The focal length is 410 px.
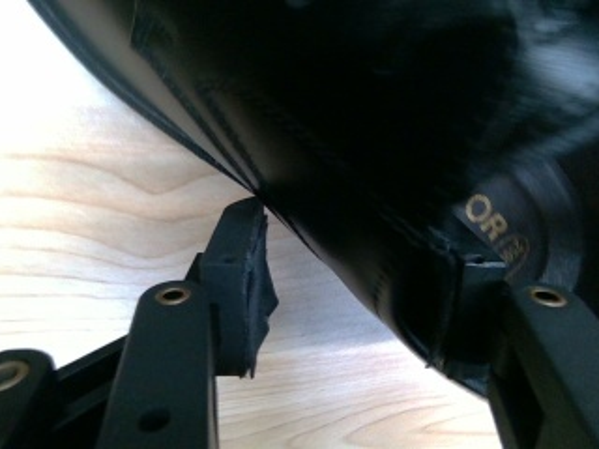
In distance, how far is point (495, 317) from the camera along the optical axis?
0.078m

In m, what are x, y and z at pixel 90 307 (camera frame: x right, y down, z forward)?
(-0.080, 0.032, 0.153)

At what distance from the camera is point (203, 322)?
67mm

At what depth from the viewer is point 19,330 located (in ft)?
0.494

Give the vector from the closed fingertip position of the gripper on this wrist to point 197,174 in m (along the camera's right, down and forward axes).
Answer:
(-0.045, -0.020, 0.037)

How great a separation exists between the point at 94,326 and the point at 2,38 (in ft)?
0.343

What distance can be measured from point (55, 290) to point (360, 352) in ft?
0.417

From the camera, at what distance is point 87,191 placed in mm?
144

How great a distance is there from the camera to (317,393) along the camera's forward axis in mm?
182

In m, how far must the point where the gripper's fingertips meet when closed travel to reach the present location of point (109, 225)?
0.086

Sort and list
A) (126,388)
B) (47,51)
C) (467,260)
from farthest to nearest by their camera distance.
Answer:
(47,51)
(467,260)
(126,388)

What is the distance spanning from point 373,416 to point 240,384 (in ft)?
0.219

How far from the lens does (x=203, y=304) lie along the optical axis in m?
0.072

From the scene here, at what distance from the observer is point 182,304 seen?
0.071 meters

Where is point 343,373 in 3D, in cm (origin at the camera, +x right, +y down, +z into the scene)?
(2.0, 6.7, 18.3)

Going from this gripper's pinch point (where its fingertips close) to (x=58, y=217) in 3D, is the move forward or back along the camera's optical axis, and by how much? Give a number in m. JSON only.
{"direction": "forward", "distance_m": 0.033}

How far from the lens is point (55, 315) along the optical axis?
0.151m

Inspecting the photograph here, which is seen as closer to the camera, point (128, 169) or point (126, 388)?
point (126, 388)

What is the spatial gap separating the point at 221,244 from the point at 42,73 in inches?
3.99

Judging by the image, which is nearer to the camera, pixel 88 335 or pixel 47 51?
pixel 47 51

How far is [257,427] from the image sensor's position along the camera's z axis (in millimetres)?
181

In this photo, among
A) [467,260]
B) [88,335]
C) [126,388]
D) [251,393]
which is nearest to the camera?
[126,388]

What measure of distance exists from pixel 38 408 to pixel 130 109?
0.111 m

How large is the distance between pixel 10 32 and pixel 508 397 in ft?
0.560

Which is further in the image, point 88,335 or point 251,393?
point 251,393

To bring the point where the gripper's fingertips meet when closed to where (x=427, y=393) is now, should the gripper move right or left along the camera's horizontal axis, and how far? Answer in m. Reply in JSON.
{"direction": "right", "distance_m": 0.054}

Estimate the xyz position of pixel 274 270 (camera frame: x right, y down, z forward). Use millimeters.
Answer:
(-10, 18, 164)
